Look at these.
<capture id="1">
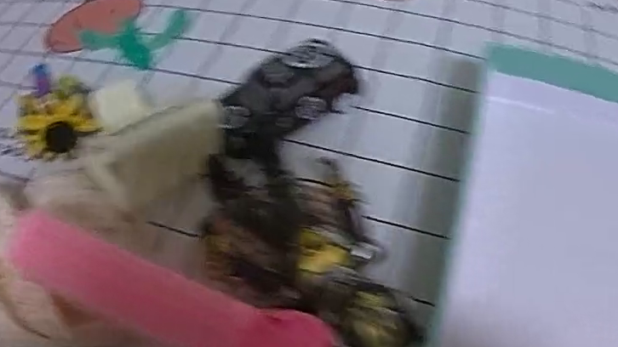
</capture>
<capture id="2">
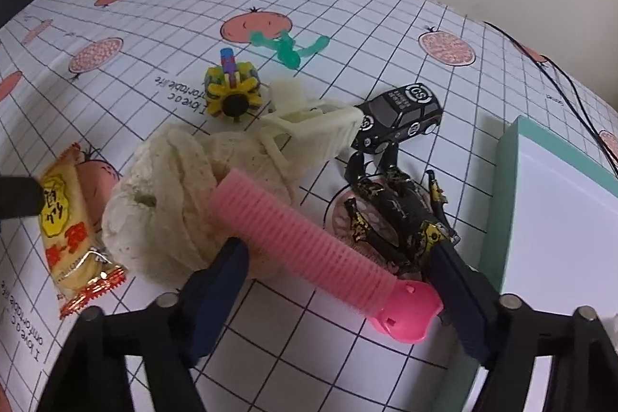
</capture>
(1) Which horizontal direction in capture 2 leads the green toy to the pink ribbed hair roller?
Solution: Right.
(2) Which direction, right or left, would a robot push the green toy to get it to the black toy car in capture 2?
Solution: Right.
